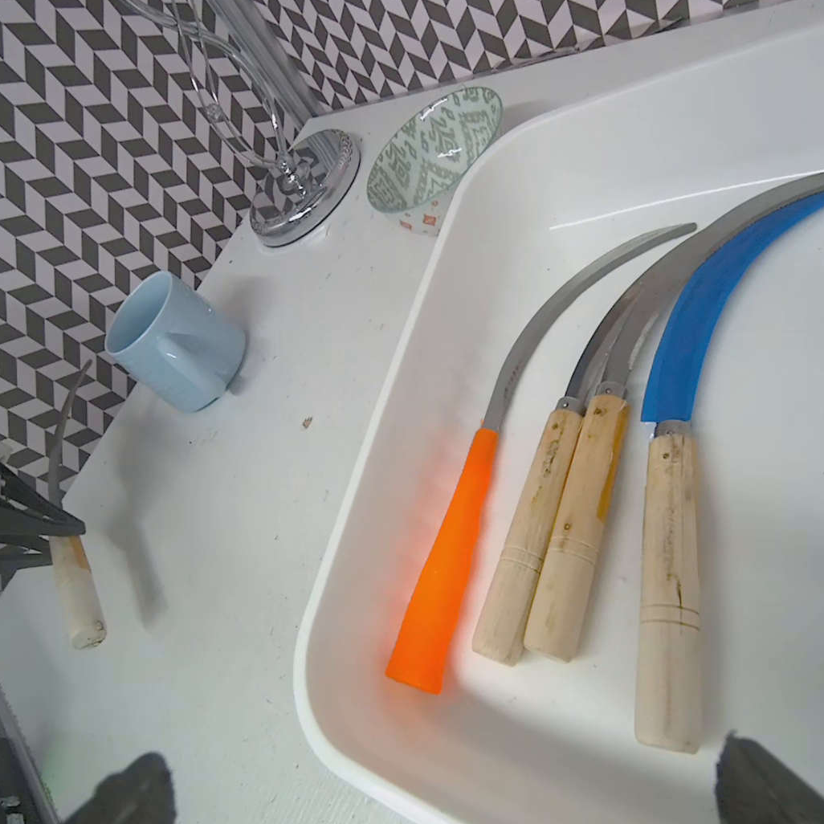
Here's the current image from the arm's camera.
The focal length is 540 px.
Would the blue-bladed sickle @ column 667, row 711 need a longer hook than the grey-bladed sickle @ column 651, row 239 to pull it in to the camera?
no
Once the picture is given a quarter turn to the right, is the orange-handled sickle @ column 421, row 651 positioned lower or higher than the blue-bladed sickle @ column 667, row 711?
higher
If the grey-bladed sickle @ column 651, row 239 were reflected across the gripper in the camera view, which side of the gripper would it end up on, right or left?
left
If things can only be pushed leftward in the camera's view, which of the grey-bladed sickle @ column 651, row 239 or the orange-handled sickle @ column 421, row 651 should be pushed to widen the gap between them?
the orange-handled sickle
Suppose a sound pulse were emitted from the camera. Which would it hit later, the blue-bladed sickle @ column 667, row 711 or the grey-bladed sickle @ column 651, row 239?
the grey-bladed sickle
